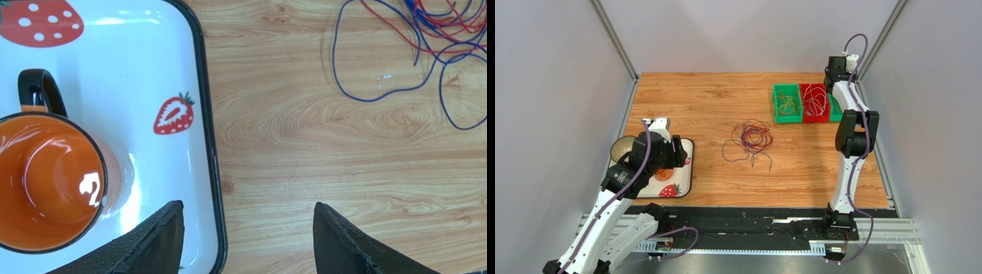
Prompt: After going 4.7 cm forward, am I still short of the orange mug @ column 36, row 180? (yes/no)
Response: Yes.

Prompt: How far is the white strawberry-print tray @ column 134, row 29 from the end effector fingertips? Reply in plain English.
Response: The distance from the fingertips to the white strawberry-print tray @ column 134, row 29 is 24.9 cm.

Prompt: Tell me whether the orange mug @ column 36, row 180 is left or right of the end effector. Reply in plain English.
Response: With the gripper as reference, the orange mug @ column 36, row 180 sits to the left.

